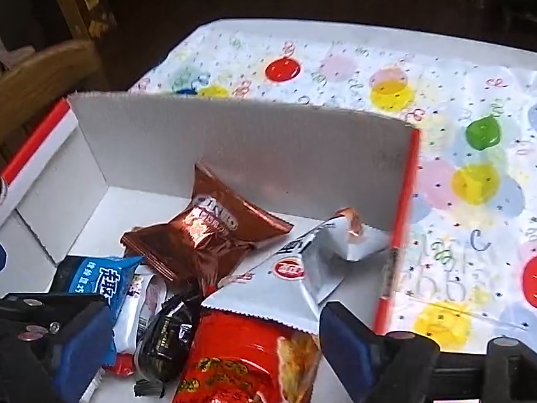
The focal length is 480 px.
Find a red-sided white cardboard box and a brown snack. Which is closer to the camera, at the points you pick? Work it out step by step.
Red-sided white cardboard box: pixel (106, 167), depth ≈ 42.6 cm
Brown snack: pixel (201, 245), depth ≈ 31.6 cm
Comparison: 31.6 < 42.6
Closer to the camera: brown snack
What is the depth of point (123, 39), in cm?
221.7
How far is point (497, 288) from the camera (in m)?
0.29
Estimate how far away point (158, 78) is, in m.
0.55
